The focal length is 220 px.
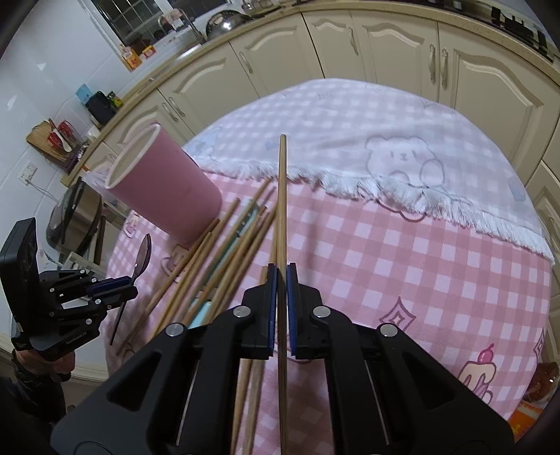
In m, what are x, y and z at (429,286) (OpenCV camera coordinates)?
(0.103, 0.050, 0.120)

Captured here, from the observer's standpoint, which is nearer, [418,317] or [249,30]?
[418,317]

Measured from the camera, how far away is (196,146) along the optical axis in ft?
1.083

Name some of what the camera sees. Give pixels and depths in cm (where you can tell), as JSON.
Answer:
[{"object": "white fringed cloth", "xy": [350, 140], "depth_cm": 21.0}, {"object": "spork", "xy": [144, 254]}, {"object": "cup", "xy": [165, 189], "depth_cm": 17.1}, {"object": "rice cooker", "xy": [74, 217]}]

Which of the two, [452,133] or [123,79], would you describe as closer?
[452,133]

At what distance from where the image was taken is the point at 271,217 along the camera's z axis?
0.199 m

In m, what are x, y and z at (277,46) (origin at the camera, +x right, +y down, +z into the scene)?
(-0.028, -0.909, 0.899)

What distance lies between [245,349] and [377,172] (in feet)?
0.562

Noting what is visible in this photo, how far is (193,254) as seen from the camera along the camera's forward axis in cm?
21.8

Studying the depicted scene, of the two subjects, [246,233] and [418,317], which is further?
[246,233]

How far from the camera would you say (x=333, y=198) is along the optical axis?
0.186 m

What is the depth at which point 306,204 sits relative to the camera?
194mm

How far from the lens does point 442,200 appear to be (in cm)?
14.0

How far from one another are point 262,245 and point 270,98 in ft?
0.853

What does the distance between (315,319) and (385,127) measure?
8.22 inches

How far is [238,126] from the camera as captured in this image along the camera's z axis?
1.019ft

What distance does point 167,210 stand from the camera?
184mm

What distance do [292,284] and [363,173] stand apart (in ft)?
0.421
